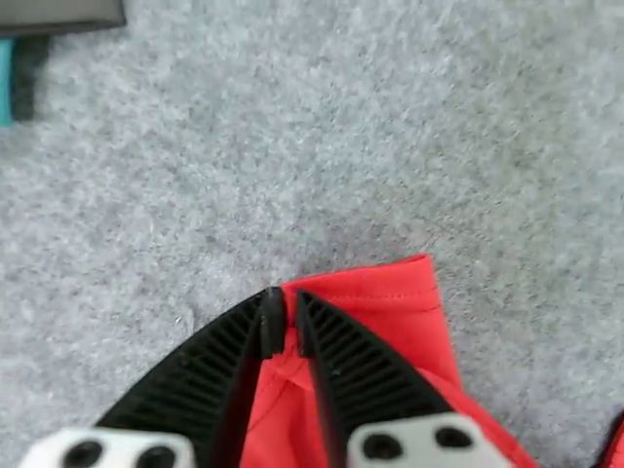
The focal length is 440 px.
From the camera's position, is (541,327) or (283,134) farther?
(541,327)

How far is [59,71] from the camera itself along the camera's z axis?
13.0 centimetres

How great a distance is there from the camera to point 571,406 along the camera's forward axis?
185 mm

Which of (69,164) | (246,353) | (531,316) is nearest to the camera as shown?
(246,353)

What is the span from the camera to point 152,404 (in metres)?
0.085

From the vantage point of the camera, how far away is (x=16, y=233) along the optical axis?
138 millimetres

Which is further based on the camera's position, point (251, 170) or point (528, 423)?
point (528, 423)

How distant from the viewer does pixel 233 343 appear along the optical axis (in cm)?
10.5

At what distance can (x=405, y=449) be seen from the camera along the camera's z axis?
0.072m

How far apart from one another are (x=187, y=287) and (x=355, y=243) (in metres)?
0.059

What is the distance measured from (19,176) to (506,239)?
16.5 centimetres

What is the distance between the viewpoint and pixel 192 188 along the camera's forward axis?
14.2 centimetres

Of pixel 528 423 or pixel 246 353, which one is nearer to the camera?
pixel 246 353

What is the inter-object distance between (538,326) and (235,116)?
0.459 ft

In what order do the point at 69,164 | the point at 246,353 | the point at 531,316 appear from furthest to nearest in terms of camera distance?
the point at 531,316, the point at 69,164, the point at 246,353

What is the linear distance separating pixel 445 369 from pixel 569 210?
0.247ft

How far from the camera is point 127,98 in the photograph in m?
0.134

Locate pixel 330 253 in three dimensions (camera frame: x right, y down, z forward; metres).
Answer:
(0.010, 0.009, 0.155)

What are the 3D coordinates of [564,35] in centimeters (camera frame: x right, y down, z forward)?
(9.0, -6.6, 15.1)

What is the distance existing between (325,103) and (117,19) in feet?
0.213

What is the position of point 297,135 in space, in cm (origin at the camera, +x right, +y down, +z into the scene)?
(-0.1, -3.0, 14.4)

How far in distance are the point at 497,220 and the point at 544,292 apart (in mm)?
37

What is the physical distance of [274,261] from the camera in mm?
152
